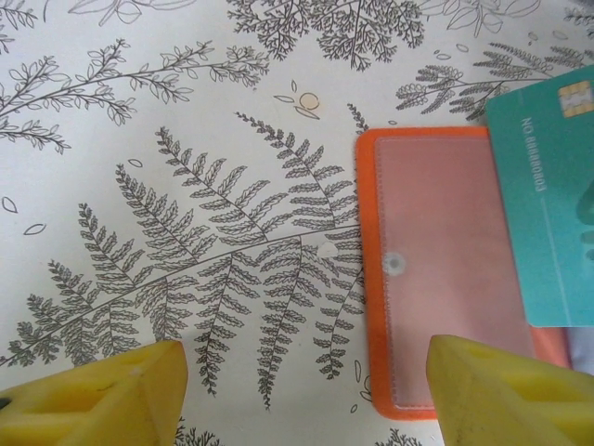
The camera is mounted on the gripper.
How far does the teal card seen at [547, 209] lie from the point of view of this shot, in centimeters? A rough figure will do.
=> 12
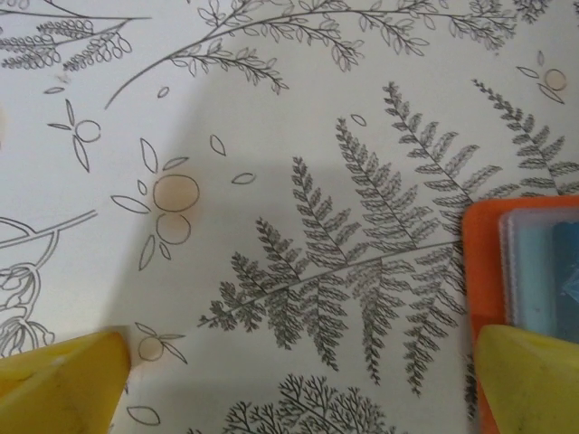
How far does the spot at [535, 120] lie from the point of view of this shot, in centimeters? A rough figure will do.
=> 11
